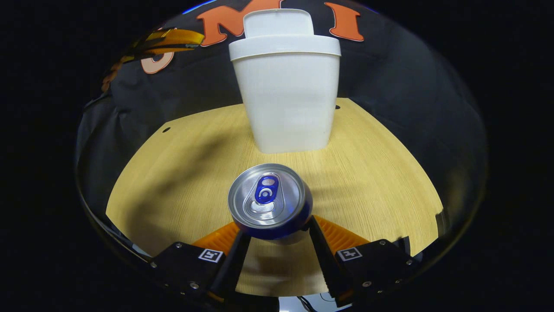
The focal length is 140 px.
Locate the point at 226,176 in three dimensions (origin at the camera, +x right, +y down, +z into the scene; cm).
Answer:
(-10.1, 3.8, 25.7)

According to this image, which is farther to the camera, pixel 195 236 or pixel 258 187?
pixel 195 236

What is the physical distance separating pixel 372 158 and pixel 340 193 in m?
0.135

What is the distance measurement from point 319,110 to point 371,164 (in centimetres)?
16.6

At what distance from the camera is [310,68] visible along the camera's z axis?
151 mm

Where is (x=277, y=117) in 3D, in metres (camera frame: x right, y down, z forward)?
(0.000, -0.080, 0.221)

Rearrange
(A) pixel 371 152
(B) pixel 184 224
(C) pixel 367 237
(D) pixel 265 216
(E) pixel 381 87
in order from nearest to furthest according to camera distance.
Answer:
1. (D) pixel 265 216
2. (C) pixel 367 237
3. (B) pixel 184 224
4. (A) pixel 371 152
5. (E) pixel 381 87

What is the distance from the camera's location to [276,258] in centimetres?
13.9

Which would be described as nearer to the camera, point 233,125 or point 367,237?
point 367,237

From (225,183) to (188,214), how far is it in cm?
10.2

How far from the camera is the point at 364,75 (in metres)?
0.370

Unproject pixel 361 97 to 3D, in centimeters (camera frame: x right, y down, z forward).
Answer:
(36.8, -31.0, 47.2)

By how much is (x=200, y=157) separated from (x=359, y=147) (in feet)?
1.266

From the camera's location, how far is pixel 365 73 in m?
0.361

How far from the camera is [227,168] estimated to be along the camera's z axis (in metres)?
0.274

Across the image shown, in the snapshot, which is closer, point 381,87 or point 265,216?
point 265,216

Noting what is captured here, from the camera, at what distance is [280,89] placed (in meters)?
0.180

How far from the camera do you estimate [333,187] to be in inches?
8.56

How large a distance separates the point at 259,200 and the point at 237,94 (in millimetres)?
520

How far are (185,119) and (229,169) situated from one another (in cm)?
45.7

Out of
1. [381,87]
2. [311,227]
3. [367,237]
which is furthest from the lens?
[381,87]

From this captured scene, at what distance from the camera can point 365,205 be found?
0.183 m

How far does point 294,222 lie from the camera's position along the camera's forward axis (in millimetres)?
88
